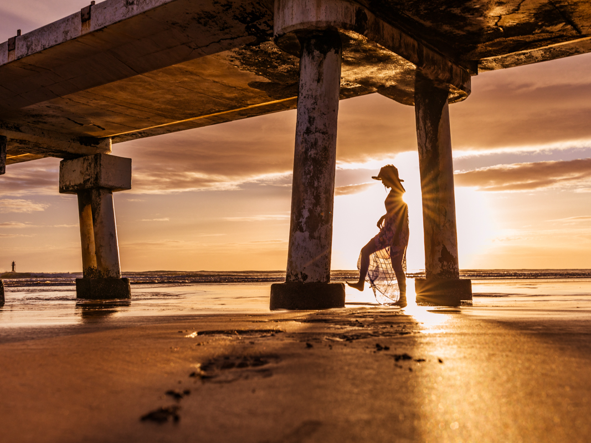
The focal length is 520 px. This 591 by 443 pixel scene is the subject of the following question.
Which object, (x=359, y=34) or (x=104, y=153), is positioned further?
(x=104, y=153)

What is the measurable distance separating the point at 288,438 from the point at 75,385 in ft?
3.62

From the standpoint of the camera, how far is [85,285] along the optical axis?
12556 mm

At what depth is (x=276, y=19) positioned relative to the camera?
6.35m

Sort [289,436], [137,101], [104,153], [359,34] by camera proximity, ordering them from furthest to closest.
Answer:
[104,153]
[137,101]
[359,34]
[289,436]

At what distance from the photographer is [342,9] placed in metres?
6.11

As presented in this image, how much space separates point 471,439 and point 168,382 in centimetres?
124

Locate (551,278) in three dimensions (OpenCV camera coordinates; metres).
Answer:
(14.22, 3.16, 28.66)

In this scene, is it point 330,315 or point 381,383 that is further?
point 330,315

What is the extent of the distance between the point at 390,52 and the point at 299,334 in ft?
15.9

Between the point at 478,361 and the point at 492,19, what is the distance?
5888mm

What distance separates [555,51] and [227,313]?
6.40m

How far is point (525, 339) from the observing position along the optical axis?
10.1 ft

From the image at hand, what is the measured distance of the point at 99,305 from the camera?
30.1 feet

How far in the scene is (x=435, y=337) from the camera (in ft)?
10.7

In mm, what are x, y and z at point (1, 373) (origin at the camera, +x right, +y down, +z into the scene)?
(-1371, 709, 2417)

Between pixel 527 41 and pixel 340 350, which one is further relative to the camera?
pixel 527 41

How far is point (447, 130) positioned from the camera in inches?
337

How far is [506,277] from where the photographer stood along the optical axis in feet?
109

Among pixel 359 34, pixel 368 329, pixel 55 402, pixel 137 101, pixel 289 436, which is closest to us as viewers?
pixel 289 436

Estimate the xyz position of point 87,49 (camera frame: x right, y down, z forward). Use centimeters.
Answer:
(-320, -264, 797)

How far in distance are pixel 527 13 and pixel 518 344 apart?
547 centimetres

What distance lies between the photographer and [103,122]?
11521 millimetres
